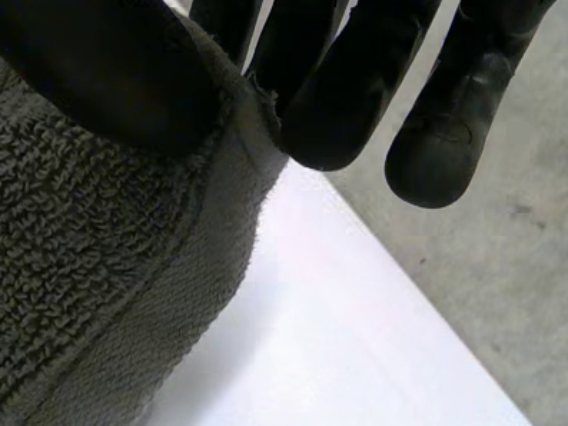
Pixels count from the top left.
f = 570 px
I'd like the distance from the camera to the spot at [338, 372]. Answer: 288 millimeters
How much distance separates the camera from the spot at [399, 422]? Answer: 301 millimeters
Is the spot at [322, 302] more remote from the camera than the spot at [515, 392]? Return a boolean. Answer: false
